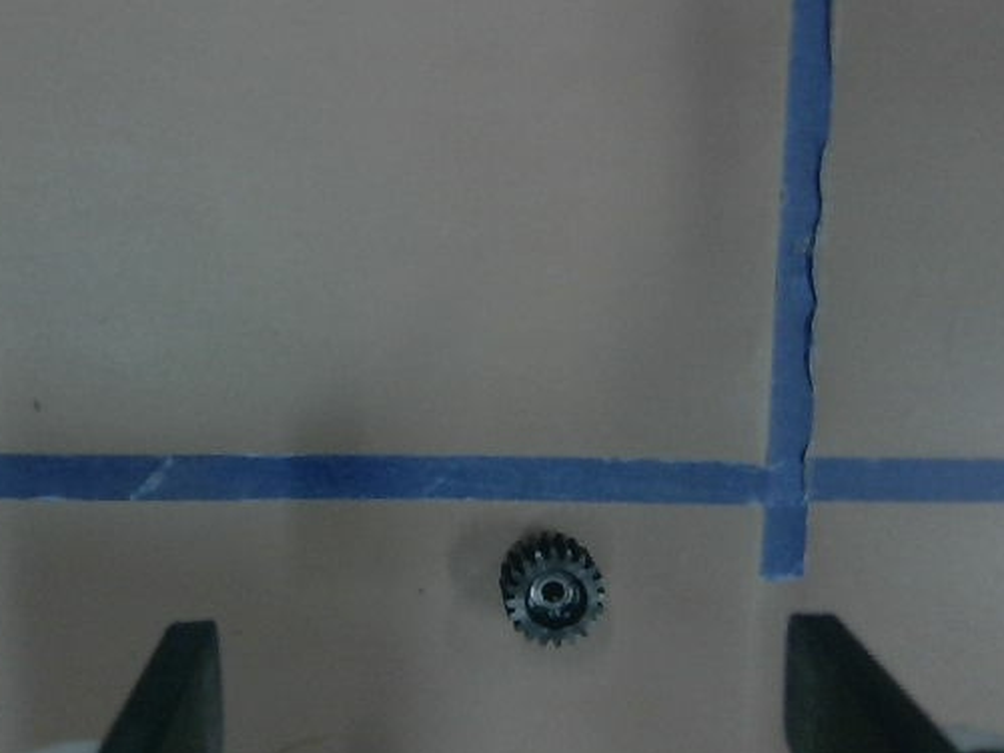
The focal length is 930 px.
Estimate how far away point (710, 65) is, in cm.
17.2
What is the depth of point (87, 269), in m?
0.18
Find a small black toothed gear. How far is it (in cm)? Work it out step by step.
Pixel: (550, 579)
Opposite edges: (534, 535), (570, 641)
Size in pixels = √((570 − 534)² + (641 − 535)²) = 112 px
True size ≈ 2.2 cm
Depth = focal length × true size ÷ size in pixels = 930 × 2.2 ÷ 112 = 18.3 cm
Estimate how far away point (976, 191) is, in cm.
17.4
